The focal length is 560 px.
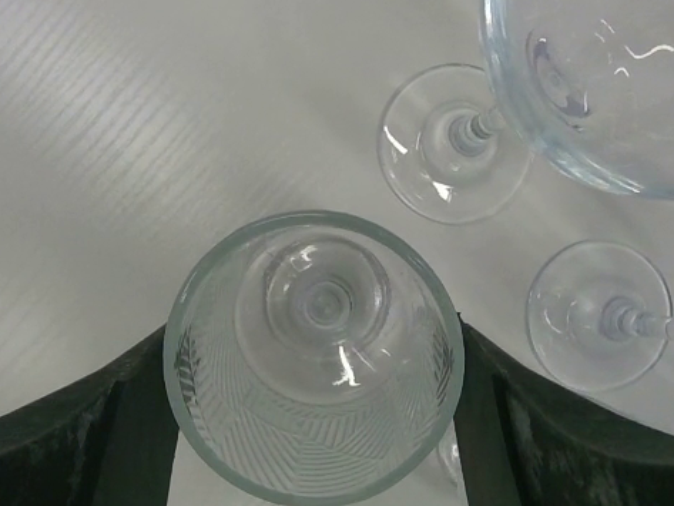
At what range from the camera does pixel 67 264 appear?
228mm

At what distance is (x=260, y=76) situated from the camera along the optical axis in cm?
23.8

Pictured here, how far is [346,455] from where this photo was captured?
0.444 ft

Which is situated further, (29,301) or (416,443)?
(29,301)

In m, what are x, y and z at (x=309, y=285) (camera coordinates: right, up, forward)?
(-0.007, -0.009, 0.152)

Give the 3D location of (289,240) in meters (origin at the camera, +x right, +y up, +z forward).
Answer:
(-0.012, 0.003, 0.147)

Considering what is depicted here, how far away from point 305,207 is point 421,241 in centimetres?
5.2

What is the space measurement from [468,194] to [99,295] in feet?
0.532

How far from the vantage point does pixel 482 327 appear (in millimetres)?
247

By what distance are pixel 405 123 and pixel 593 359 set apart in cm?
13.6

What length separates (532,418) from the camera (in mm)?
84

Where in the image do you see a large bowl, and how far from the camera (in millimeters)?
[651, 47], 257 millimeters

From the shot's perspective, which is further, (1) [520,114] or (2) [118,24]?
(2) [118,24]

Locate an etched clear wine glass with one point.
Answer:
[314, 354]

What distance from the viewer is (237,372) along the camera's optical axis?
0.466 ft

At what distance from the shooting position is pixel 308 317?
0.153 m

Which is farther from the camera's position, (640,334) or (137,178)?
(640,334)

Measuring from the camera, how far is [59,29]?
229mm

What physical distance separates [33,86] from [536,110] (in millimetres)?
202
